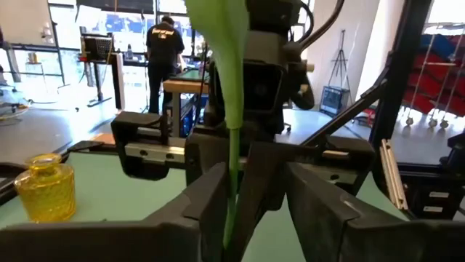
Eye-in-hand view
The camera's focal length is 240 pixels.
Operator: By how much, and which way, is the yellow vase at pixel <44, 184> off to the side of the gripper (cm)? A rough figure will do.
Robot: About 29 cm left.
